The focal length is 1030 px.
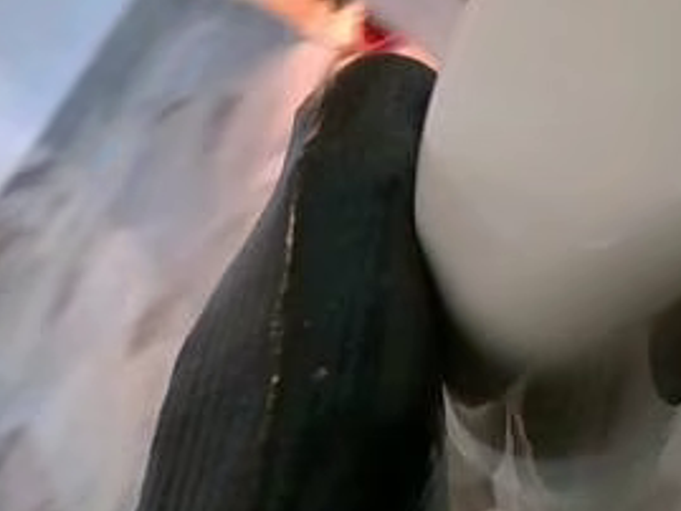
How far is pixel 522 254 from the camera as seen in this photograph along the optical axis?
59 mm

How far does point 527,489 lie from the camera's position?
0.267 ft

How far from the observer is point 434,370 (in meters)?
0.06

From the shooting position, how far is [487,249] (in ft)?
0.20

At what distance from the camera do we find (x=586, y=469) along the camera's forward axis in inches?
3.16

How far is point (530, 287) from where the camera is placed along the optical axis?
0.197 feet

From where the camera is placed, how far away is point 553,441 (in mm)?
75

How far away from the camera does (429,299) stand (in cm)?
6.2
